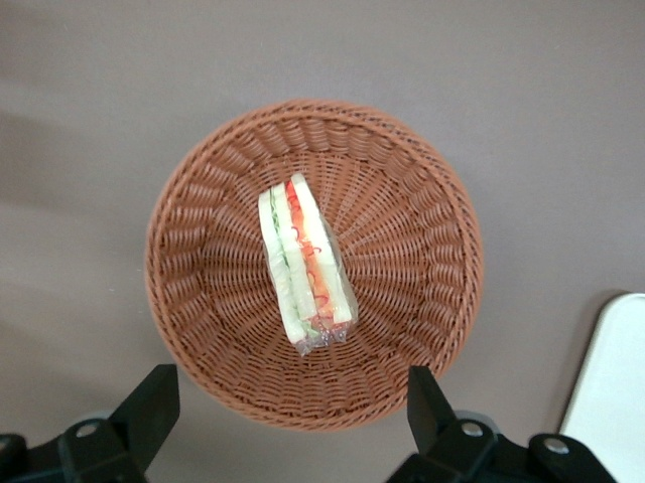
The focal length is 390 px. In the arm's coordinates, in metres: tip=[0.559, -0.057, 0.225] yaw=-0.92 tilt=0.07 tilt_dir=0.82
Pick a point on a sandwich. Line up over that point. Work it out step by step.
Sandwich: at (303, 273)
Where the gripper would land: (308, 308)
Error right in the image ≈ -0.004 m
Error up in the image ≈ 0.022 m
Image right, in the arm's axes = (cos(yaw), sin(yaw)) = (cos(-0.92), sin(-0.92)) = (0.606, -0.796)
Image up, in the arm's axes = (-sin(yaw), cos(yaw)) = (0.796, 0.606)
Move = error right * image right + error up * image up = -0.004 * (0.606, -0.796) + 0.022 * (0.796, 0.606) = (0.015, 0.017) m
New position = tip + move = (0.559, -0.057) + (0.015, 0.017) = (0.574, -0.040) m
Length of the move = sqrt(0.015^2 + 0.017^2) = 0.023 m
Lined up already (within 0.02 m)? 0.023 >= 0.02, so no
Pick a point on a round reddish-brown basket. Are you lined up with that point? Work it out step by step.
Round reddish-brown basket: at (192, 303)
Where the gripper would land: (308, 308)
Error right in the image ≈ -0.116 m
Error up in the image ≈ -0.021 m
Image right, in the arm's axes = (cos(yaw), sin(yaw)) = (cos(-0.92), sin(-0.92)) = (0.606, -0.796)
Image up, in the arm's axes = (-sin(yaw), cos(yaw)) = (0.796, 0.606)
Move = error right * image right + error up * image up = -0.116 * (0.606, -0.796) + (-0.021) * (0.796, 0.606) = (-0.087, 0.080) m
New position = tip + move = (0.559, -0.057) + (-0.087, 0.080) = (0.472, 0.023) m
Length of the move = sqrt((-0.087)^2 + 0.080^2) = 0.118 m
Lined up (within 0.02 m)? 0.118 >= 0.02, so no
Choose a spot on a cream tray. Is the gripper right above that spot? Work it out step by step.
Cream tray: at (615, 382)
Where the gripper would land: (308, 308)
Error right in the image ≈ 0.311 m
Error up in the image ≈ -0.117 m
Image right, in the arm's axes = (cos(yaw), sin(yaw)) = (cos(-0.92), sin(-0.92)) = (0.606, -0.796)
Image up, in the arm's axes = (-sin(yaw), cos(yaw)) = (0.796, 0.606)
Move = error right * image right + error up * image up = 0.311 * (0.606, -0.796) + (-0.117) * (0.796, 0.606) = (0.095, -0.318) m
New position = tip + move = (0.559, -0.057) + (0.095, -0.318) = (0.654, -0.375) m
Length of the move = sqrt(0.095^2 + (-0.318)^2) = 0.332 m
Lined up (within 0.02 m)? 0.332 >= 0.02, so no
